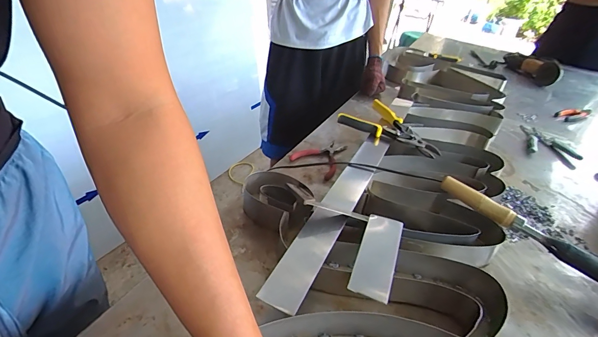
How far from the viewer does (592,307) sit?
1.775 ft

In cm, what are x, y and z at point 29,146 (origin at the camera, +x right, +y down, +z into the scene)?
(-35.8, -2.9, 46.2)

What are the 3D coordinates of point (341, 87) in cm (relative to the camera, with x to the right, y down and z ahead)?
(13.4, -25.7, 110.3)

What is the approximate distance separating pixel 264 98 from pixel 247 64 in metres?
0.899

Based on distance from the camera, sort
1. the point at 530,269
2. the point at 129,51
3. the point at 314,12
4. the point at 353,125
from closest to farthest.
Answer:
the point at 129,51, the point at 530,269, the point at 353,125, the point at 314,12

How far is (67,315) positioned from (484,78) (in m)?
1.417

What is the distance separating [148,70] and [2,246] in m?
0.326

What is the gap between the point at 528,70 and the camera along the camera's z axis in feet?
5.213

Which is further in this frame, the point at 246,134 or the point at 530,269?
the point at 246,134

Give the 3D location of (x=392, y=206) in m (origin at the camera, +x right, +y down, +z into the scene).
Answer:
(0.165, 0.067, 0.616)

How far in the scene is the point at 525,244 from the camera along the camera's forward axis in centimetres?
63.4

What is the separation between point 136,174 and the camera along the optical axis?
0.275 m

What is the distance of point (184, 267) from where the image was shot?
0.274 m

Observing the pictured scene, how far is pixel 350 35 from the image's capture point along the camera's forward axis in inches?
42.03

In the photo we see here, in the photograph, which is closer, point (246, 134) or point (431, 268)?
point (431, 268)

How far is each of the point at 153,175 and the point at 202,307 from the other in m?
0.111

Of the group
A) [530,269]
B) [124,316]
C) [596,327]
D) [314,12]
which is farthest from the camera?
[314,12]

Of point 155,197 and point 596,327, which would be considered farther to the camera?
point 596,327

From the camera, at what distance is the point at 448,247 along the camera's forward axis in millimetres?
530

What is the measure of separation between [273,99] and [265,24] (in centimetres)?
91.1

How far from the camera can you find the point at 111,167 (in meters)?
0.275

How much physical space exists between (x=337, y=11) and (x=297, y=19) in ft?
0.398

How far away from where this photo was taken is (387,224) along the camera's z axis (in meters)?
0.538
